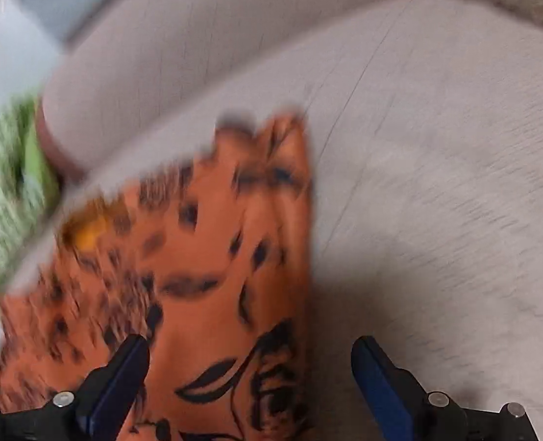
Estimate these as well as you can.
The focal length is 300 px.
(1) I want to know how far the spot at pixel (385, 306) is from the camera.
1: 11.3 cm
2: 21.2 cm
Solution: 1
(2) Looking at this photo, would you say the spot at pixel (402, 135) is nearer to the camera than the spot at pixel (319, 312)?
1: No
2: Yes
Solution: 1
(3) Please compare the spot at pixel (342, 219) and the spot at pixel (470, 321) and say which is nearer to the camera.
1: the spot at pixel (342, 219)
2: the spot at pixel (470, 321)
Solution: 2
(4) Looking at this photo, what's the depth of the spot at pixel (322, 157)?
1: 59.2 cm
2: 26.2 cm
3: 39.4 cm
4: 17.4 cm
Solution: 4
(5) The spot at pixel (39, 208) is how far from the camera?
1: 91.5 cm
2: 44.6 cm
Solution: 2
